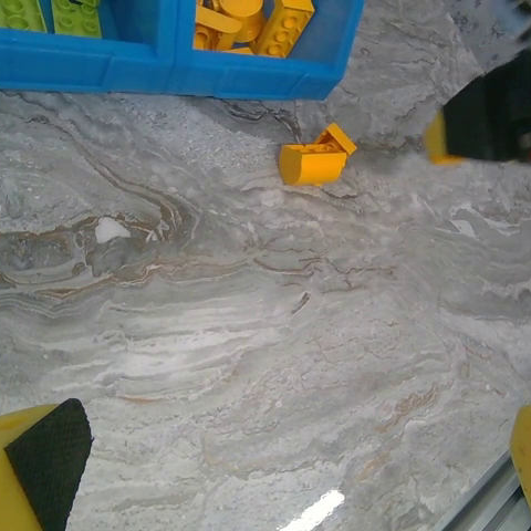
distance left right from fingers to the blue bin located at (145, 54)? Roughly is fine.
100 mm left.
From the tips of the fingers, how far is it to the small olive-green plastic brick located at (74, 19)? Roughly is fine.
Approximately 353 mm.
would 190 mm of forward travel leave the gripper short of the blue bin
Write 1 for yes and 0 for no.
1
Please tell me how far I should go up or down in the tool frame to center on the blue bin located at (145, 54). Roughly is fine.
75 mm up.
